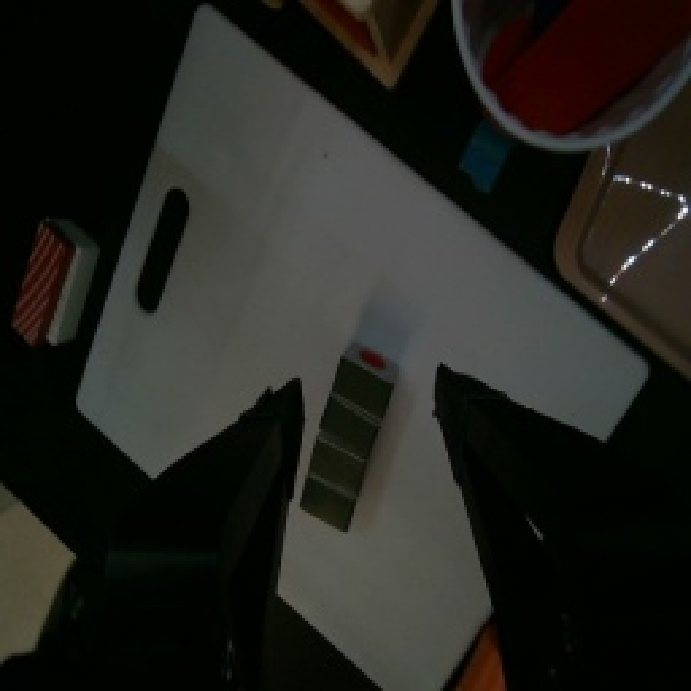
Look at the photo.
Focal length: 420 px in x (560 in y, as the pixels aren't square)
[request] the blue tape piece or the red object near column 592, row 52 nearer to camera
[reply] The red object.
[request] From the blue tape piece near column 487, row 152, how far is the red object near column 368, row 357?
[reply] 5 inches.
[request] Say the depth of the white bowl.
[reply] 7 inches.
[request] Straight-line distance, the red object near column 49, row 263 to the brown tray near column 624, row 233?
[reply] 16 inches.
